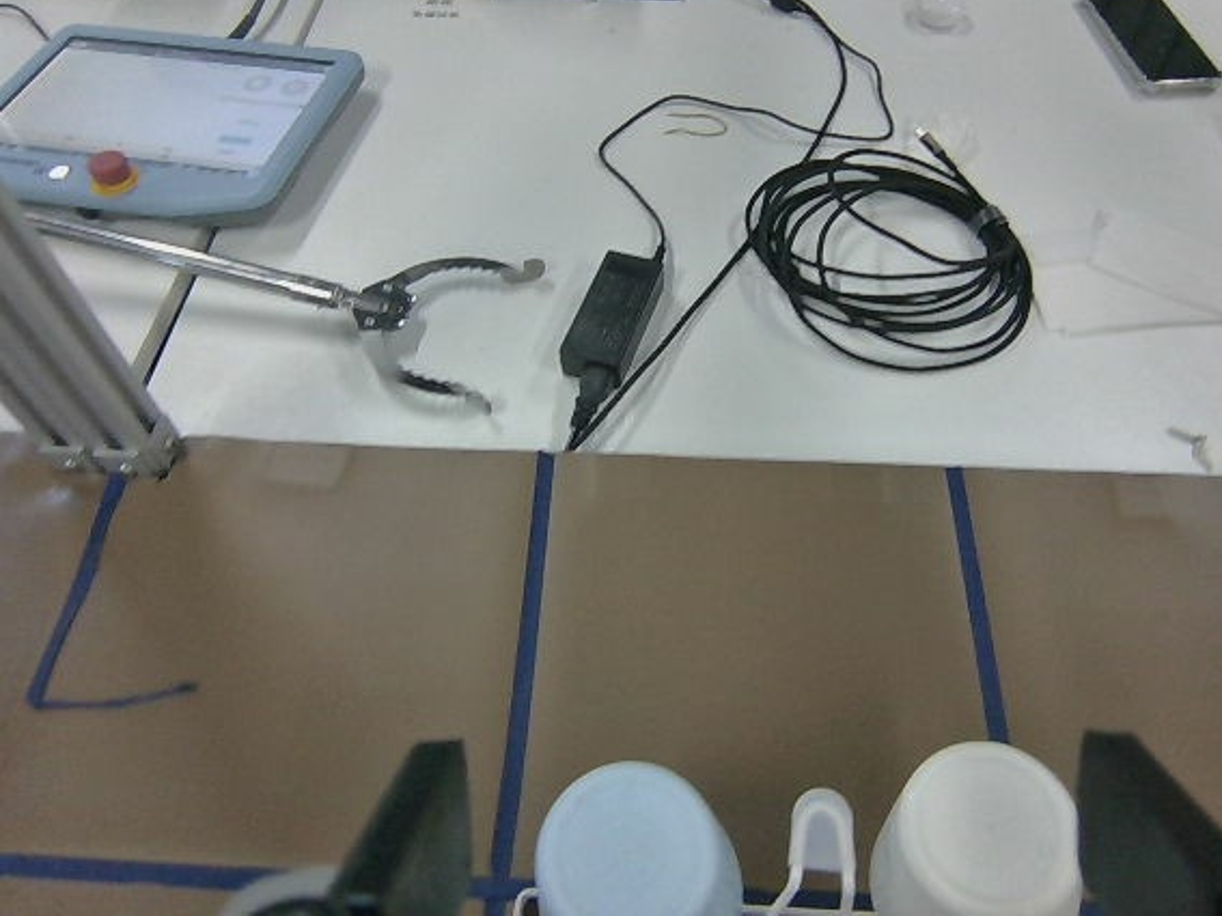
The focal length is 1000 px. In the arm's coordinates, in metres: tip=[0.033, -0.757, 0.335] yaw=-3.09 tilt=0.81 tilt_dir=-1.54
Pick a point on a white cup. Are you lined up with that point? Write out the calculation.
White cup: at (630, 841)
Where the gripper would land, going straight down: below the picture
Error right in the picture ≈ -0.030 m
Error up in the picture ≈ 0.037 m
Picture right, in the arm's axes = (cos(yaw), sin(yaw)) = (cos(-3.09), sin(-3.09)) = (-0.999, -0.052)
Picture up, in the arm's axes = (-sin(yaw), cos(yaw)) = (0.052, -0.999)
Move = error right * picture right + error up * picture up = -0.030 * (-0.999, -0.052) + 0.037 * (0.052, -0.999) = (0.032, -0.035) m
Target = tip + move = (0.033, -0.757) + (0.032, -0.035) = (0.065, -0.792) m
Distance to move = sqrt(0.032^2 + (-0.035)^2) = 0.047 m
Lined up (within 0.02 m)? 0.047 >= 0.02, so no
